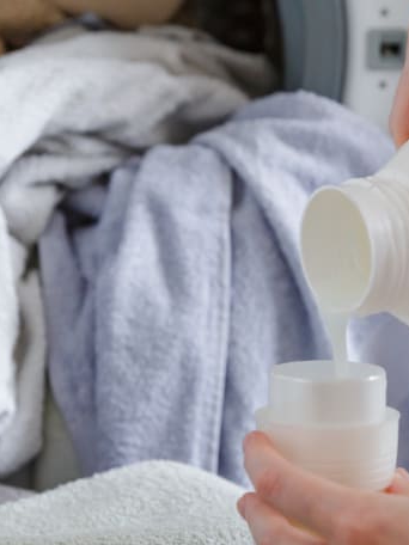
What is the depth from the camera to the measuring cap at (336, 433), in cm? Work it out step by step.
Opposite edges: (256, 423), (399, 423)
Actual size across the line of sight: about 6.4 cm
Size in pixels = 399 - 256 = 143 px
Focal length: about 1190 px
Distance = focal length * actual size / size in pixels = 1190 * 6.4 / 143 = 53.3 cm
